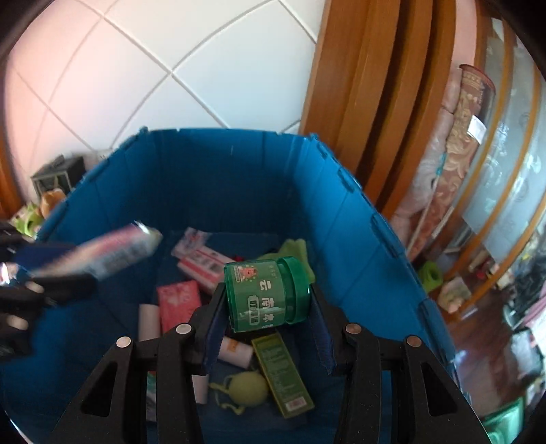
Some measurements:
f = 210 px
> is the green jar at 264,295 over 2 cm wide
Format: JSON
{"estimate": true}
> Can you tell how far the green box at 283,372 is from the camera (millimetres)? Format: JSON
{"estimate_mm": 290}
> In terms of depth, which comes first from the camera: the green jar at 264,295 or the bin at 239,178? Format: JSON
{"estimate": "green jar"}
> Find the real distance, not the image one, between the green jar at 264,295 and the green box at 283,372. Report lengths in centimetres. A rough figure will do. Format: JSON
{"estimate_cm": 28}
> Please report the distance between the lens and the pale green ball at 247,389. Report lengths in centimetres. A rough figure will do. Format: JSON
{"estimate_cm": 27}
